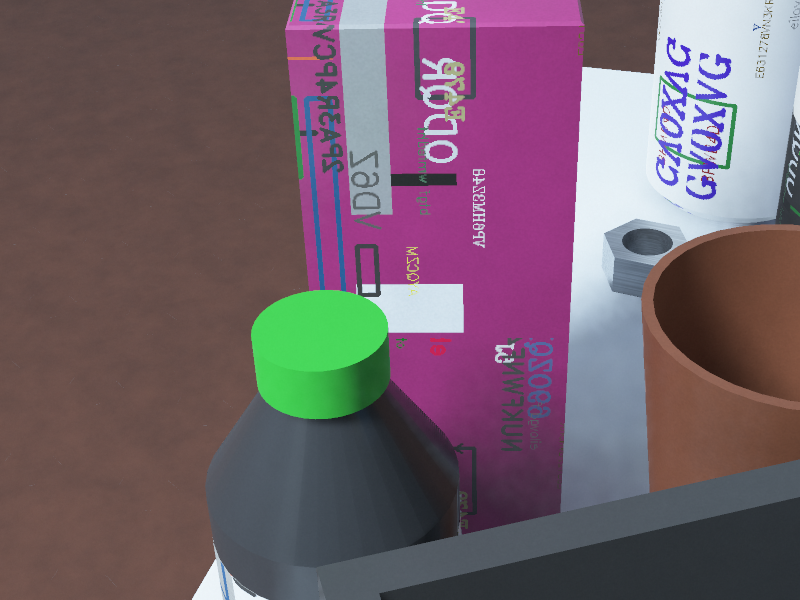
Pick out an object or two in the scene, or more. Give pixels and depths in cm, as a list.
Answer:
- box [452, 214]: 32.5 cm

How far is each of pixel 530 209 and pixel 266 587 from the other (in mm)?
112

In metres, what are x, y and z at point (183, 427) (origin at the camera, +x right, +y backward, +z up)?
(-0.270, -1.612, -0.159)

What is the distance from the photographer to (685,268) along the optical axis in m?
0.35

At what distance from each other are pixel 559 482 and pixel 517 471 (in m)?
0.01

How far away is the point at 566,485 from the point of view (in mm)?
440

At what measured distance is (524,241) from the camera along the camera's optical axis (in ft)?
1.08

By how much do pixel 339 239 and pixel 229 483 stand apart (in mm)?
72

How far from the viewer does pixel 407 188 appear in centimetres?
32.1

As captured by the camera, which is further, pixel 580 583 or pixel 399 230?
pixel 399 230

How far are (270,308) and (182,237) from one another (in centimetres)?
171.8

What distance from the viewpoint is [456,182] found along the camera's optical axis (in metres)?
0.32

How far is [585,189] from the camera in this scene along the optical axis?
601mm

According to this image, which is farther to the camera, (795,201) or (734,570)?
(795,201)

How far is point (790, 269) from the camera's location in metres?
0.36

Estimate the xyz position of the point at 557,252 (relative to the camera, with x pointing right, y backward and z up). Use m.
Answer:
(0.040, -0.330, 0.012)

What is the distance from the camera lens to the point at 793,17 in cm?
51.1
